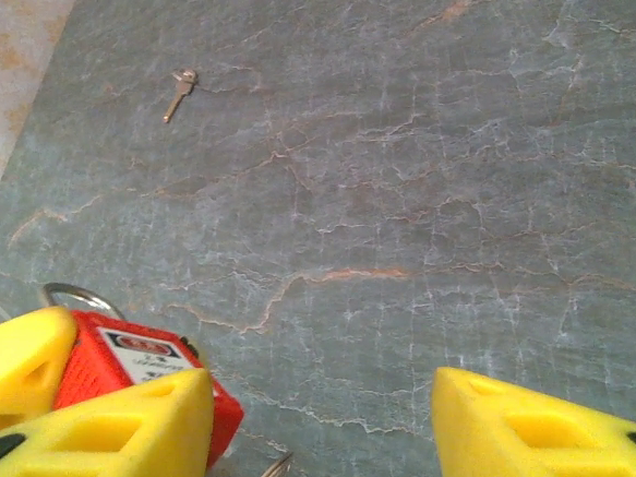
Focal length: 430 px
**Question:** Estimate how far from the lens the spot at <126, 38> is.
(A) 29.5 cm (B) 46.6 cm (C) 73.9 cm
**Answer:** (B)

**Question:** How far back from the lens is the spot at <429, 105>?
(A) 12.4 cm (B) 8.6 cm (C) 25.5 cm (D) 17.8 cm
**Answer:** (C)

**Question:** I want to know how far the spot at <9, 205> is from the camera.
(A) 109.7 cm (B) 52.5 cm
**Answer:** (B)

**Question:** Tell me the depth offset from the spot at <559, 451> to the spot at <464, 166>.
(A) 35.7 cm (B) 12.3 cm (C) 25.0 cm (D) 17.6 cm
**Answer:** (D)

